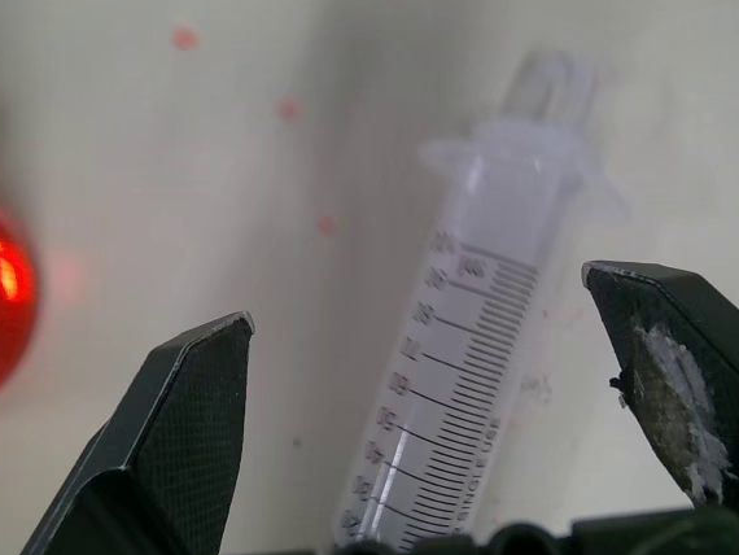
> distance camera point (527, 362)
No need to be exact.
I'd estimate 0.14 meters.
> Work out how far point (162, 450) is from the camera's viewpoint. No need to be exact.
0.07 meters or so.
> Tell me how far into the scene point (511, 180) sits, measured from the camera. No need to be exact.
Somewhere near 0.13 meters.
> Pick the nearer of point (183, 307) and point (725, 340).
That's point (725, 340).
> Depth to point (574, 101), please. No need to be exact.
I'd say 0.15 meters.
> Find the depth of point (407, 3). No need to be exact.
About 0.16 meters.
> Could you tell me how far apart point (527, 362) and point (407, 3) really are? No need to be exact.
The distance is about 0.12 meters.
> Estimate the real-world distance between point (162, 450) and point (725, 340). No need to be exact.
About 0.07 meters, straight-line.
